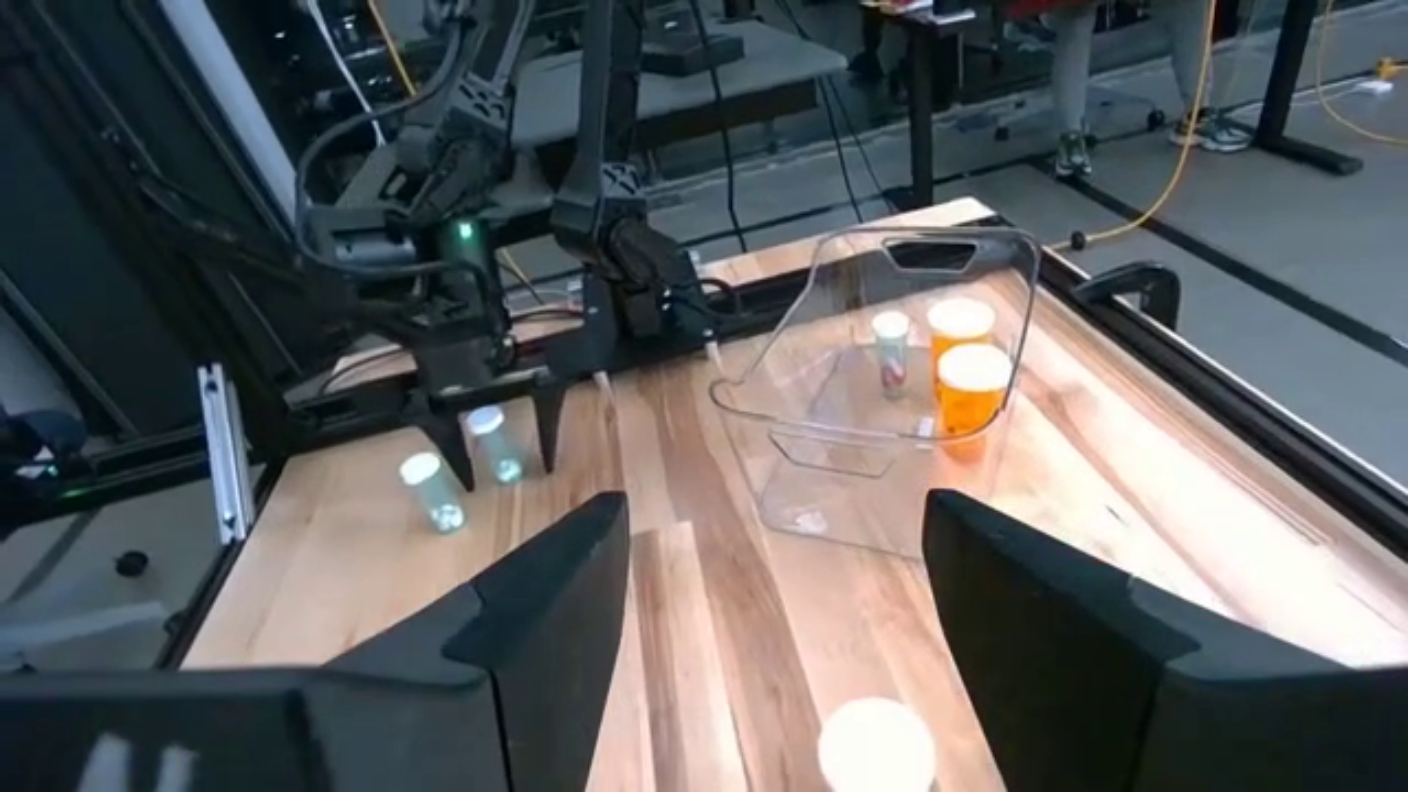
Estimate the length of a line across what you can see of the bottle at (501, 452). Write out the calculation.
True size: about 6.5 cm
Endpoints: (480, 409), (515, 480)
Apparent size = sqrt((515 - 480)^2 + (480 - 409)^2) = 79 px
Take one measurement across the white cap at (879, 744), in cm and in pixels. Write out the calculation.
True size: about 4.5 cm
Endpoints: (819, 744), (933, 744)
Apparent size = 933 - 819 = 114 px
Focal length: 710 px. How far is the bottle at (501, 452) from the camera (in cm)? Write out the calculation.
Distance = focal length * true size / apparent size = 710 * 6.5 / 79 = 58.4 cm
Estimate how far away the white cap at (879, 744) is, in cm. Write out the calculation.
Distance = focal length * true size / apparent size = 710 * 4.5 / 114 = 28.0 cm
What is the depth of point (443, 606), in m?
0.068
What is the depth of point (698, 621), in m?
0.425
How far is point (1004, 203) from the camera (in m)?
2.746
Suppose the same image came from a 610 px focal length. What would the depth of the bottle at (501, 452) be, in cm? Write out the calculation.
Distance = focal length * true size / apparent size = 610 * 6.5 / 79 = 50.2 cm
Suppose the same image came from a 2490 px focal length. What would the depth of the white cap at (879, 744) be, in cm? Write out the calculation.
Distance = focal length * true size / apparent size = 2490 * 4.5 / 114 = 98.3 cm
